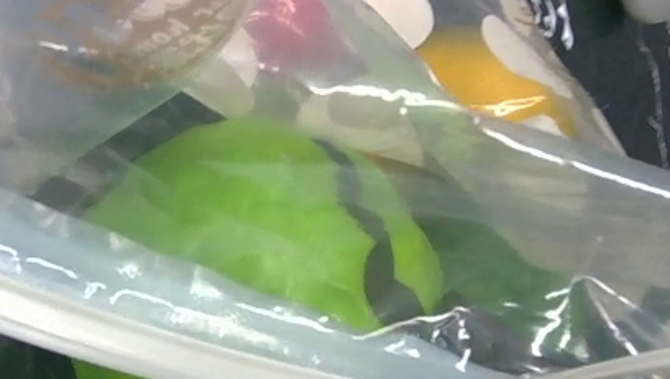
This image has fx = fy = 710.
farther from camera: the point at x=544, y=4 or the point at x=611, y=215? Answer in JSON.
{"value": "point at x=544, y=4"}
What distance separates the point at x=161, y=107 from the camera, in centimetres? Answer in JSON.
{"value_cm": 13.2}
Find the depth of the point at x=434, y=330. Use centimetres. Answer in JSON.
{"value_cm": 11.5}
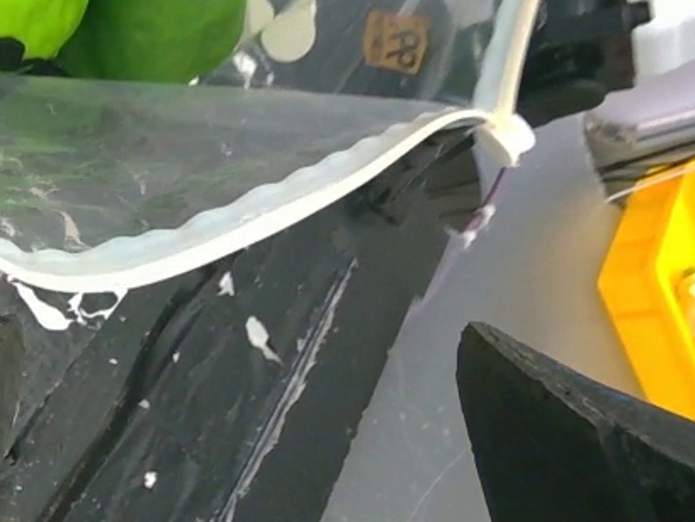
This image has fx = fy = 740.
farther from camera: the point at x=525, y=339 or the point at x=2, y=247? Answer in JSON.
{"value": "point at x=525, y=339"}
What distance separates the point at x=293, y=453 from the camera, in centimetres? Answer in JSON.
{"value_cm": 35.9}
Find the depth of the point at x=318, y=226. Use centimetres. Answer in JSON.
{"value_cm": 41.1}
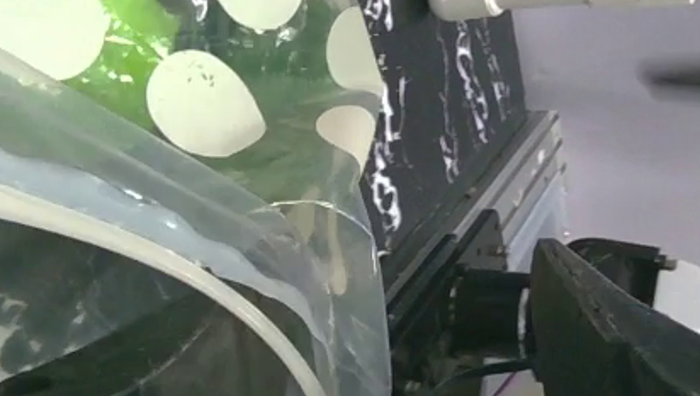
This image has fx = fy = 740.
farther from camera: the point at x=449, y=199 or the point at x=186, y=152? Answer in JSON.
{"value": "point at x=449, y=199"}
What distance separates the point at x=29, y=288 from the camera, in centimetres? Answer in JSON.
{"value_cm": 26.1}
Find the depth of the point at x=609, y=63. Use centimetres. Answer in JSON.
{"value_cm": 68.3}
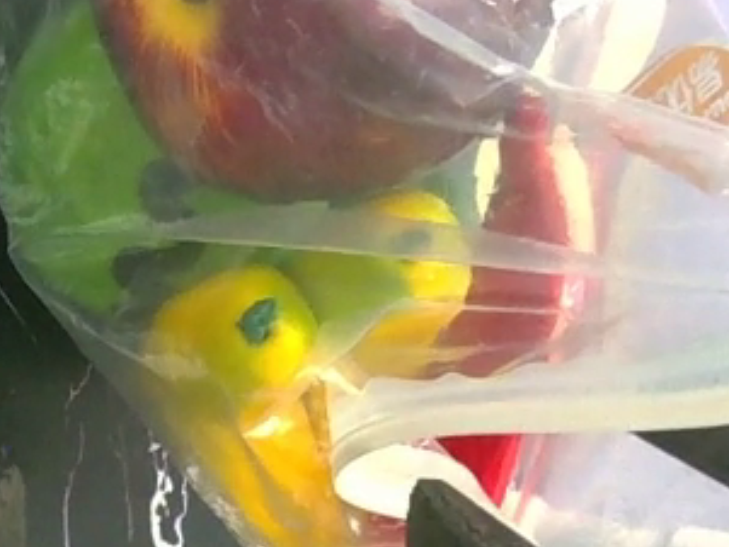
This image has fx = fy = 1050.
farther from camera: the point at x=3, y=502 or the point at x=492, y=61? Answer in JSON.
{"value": "point at x=492, y=61"}
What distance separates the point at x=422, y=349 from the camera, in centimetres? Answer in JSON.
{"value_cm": 16.5}
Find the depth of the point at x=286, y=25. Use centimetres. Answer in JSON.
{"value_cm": 16.3}
